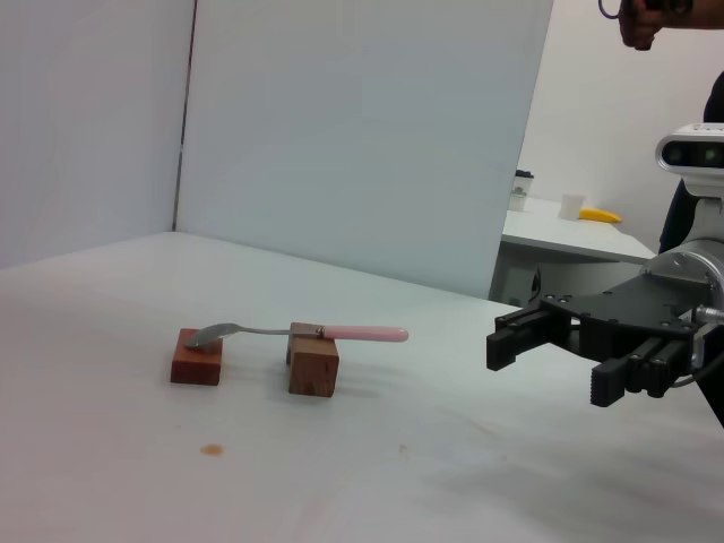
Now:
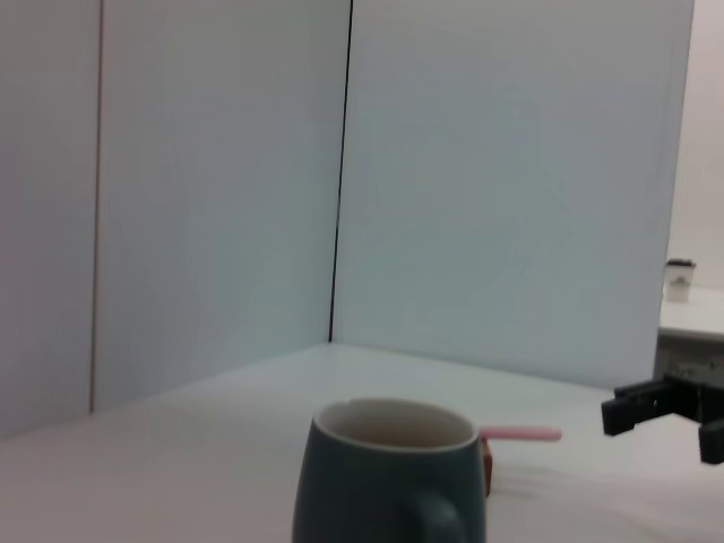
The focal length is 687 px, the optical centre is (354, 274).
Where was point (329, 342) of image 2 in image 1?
[172, 231]
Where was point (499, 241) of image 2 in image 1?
[359, 136]
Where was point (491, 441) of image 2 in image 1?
[337, 341]
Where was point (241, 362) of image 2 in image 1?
[68, 248]
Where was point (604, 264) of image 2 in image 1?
[460, 168]
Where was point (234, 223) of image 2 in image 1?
[60, 86]
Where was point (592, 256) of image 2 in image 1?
[449, 159]
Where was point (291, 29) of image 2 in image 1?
out of view
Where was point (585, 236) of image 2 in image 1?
[444, 138]
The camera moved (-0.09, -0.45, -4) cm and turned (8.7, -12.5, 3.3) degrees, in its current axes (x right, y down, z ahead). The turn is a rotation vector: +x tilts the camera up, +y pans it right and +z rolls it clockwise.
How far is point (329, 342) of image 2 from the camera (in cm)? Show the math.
Same point in image 1: (172, 231)
Lens distortion: small
With the camera's turn undone = (172, 231) rotated by (-8.7, 12.5, -3.3) degrees = (327, 342)
Shift in x = 327 - 329 = -2 px, too small to triangulate
Depth by eye ≈ 94.7 cm
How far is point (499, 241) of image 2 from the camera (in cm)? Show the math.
Same point in image 1: (359, 136)
Lens distortion: small
With the camera's turn undone = (359, 136) rotated by (-8.7, 12.5, -3.3) degrees = (505, 236)
Shift in x = 505 - 499 = 6 px, too small to triangulate
Depth by eye ≈ 83.9 cm
